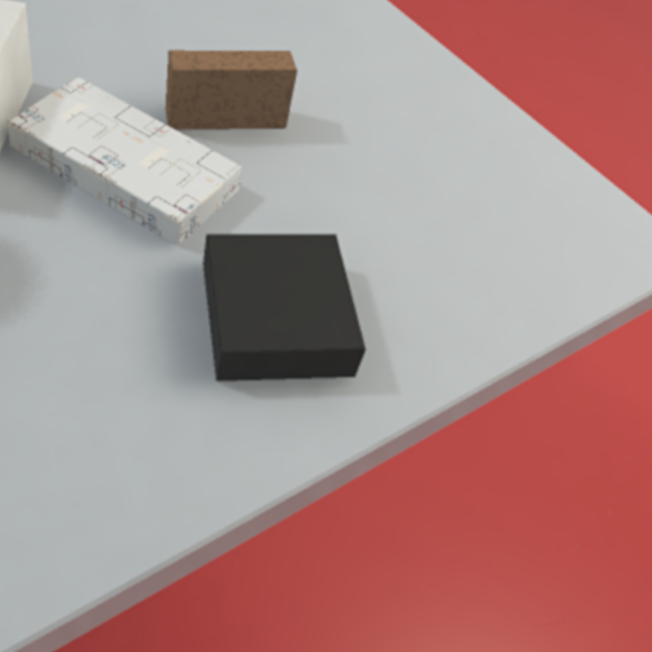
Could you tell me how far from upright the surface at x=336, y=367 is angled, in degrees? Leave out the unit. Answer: 0
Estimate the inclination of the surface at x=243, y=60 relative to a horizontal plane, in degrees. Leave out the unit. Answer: 0
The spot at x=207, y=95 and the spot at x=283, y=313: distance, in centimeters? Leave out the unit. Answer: 18.4
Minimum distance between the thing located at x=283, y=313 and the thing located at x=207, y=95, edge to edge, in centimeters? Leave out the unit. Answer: 12.2
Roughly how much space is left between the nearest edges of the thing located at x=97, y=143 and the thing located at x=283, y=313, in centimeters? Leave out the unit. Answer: 2.0
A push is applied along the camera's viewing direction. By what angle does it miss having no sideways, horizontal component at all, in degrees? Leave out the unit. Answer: 40
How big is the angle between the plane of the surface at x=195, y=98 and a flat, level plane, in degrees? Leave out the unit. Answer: 90
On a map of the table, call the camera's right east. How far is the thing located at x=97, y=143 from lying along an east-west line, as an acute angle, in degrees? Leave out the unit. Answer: 31
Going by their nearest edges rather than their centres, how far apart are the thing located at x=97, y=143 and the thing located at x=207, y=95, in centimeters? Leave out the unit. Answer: 1.7
